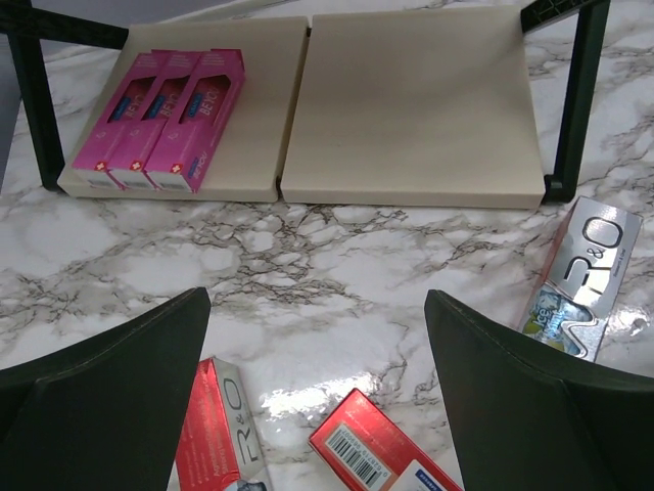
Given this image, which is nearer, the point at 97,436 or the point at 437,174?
the point at 97,436

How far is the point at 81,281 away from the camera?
0.39 meters

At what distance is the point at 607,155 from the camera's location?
36.8 cm

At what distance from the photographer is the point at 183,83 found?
0.40m

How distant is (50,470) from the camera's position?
71 millimetres

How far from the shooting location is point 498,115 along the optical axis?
1.215ft

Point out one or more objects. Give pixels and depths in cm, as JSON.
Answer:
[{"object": "silver box", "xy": [582, 276], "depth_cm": 28.1}]

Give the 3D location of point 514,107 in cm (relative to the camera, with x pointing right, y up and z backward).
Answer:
(17.3, 13.3, -37.1)

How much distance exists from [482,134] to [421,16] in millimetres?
173

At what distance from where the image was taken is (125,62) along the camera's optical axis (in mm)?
480

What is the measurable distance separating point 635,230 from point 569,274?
63mm

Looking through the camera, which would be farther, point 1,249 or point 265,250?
point 1,249

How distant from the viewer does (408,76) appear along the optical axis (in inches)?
15.97

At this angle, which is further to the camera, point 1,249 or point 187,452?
point 1,249

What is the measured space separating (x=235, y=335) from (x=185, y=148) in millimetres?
171

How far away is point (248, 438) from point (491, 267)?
235 mm

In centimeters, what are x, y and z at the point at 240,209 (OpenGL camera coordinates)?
(-8.8, 4.1, -39.6)

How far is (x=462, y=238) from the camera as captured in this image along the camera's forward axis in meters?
0.35
